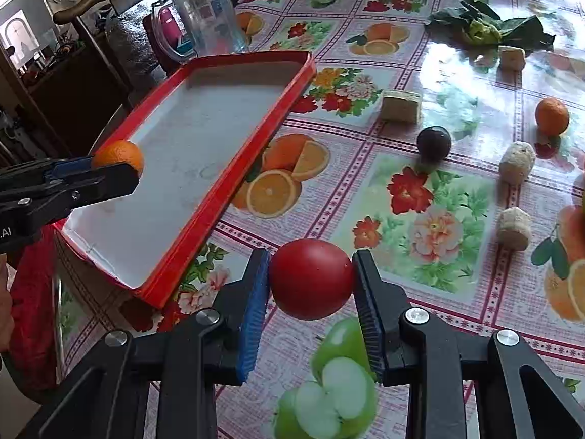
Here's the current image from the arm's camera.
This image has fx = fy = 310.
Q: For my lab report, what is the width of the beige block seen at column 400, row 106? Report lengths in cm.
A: 3.6 cm
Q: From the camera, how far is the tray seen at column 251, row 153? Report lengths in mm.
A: 253 mm
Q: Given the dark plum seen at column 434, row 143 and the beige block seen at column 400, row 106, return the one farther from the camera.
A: the beige block
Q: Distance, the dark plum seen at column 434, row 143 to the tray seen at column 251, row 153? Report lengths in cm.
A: 14.5 cm
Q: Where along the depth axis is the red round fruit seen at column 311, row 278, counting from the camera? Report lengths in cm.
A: 10.3 cm
